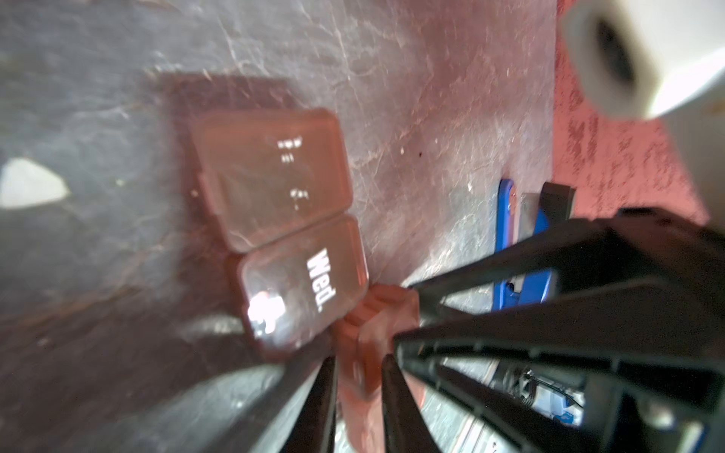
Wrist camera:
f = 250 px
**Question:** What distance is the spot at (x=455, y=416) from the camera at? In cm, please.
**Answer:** roughly 21.1 centimetres

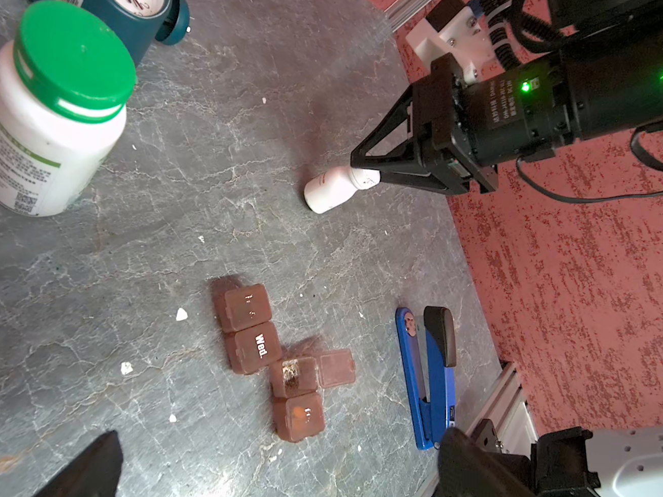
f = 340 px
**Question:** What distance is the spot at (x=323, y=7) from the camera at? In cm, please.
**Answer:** roughly 54.5 centimetres

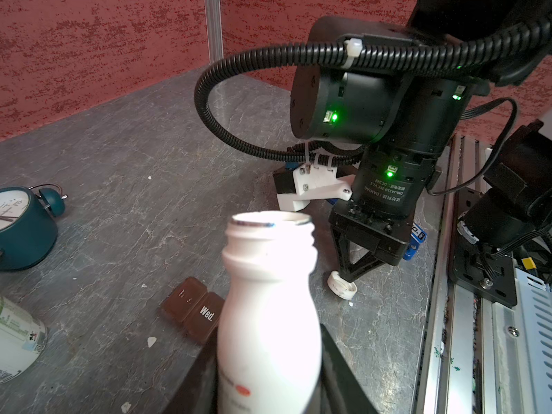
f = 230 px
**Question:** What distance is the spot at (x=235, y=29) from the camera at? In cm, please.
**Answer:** roughly 70.5 centimetres

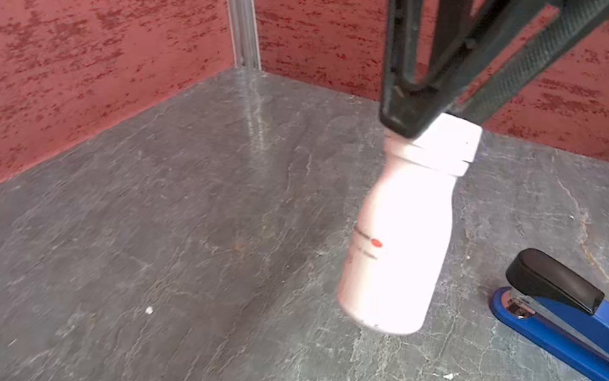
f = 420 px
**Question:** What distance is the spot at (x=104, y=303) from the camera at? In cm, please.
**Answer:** roughly 37.4 centimetres

